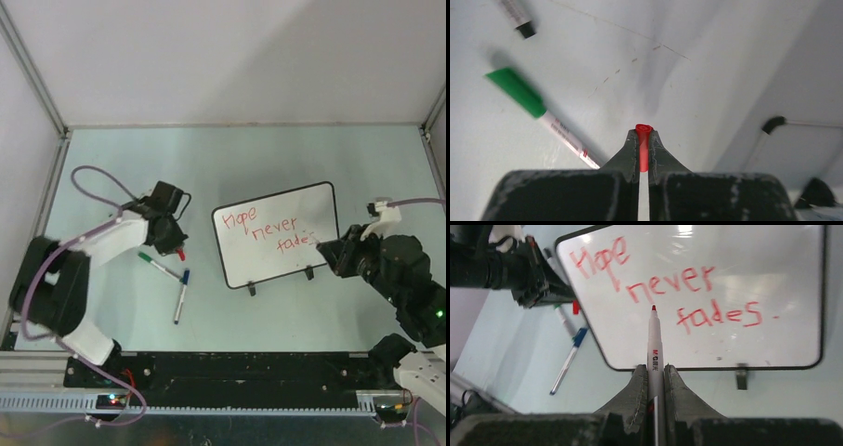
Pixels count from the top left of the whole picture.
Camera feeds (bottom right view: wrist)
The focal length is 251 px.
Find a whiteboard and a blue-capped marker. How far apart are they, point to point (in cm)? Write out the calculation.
Whiteboard: pixel (759, 247), depth ≈ 23.6 cm
Blue-capped marker: pixel (567, 360), depth ≈ 47.4 cm
Offset across the image ≈ 29.8 cm
Depth offset = 47.4 − 23.6 = 23.8 cm
Distance = √(offset across the image² + depth offset²) = √(29.8² + 23.8²) = 38.1 cm
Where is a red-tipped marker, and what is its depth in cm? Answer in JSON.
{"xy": [654, 345], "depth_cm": 14.9}
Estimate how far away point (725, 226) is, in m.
0.24
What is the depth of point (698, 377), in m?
0.36
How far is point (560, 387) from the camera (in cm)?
47.4
